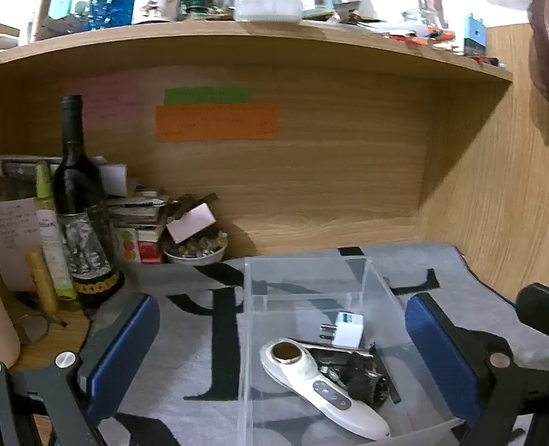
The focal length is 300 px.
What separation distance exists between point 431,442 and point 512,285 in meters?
0.324

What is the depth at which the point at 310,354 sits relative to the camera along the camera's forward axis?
0.291m

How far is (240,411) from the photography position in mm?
180

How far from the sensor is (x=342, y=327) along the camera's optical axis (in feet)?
1.025

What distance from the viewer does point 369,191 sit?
1.897ft

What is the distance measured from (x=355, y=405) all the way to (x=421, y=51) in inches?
14.96

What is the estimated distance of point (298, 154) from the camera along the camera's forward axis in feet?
1.727

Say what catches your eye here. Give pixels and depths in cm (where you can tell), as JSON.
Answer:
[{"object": "small bowl", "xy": [195, 249], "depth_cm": 45.0}, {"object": "white plug adapter", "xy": [345, 329], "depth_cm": 31.1}, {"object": "wine bottle", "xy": [79, 213], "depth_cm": 29.7}, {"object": "clear plastic bin", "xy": [255, 442]}, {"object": "cluttered shelf", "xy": [233, 36], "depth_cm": 25.3}]

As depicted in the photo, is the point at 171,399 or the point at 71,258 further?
the point at 71,258

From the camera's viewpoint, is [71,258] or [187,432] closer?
[187,432]

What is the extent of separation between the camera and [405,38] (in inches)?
11.09

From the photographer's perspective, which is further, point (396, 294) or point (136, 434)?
point (396, 294)

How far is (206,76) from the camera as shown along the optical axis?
445 mm

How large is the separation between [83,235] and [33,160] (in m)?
0.140

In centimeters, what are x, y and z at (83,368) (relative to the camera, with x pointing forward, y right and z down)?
(6.5, -5.4, 4.1)

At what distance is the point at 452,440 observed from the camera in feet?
0.621

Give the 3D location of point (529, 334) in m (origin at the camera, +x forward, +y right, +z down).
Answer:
(0.289, 0.357, 0.164)

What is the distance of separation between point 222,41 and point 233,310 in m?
0.330
